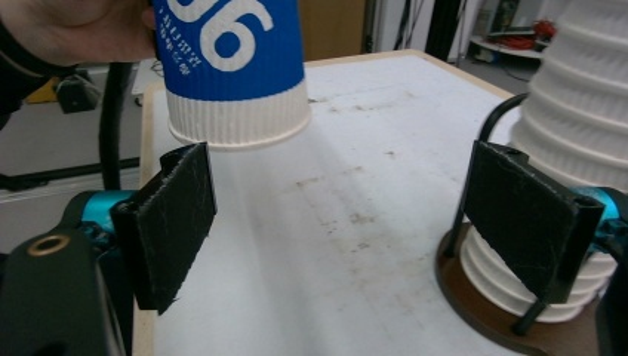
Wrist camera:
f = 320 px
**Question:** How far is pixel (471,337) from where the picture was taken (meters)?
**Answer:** It's roughly 0.205 meters from the lens.

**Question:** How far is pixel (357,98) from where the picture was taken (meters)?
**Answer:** It's roughly 0.491 meters from the lens.

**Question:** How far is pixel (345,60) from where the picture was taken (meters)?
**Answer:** It's roughly 0.649 meters from the lens.

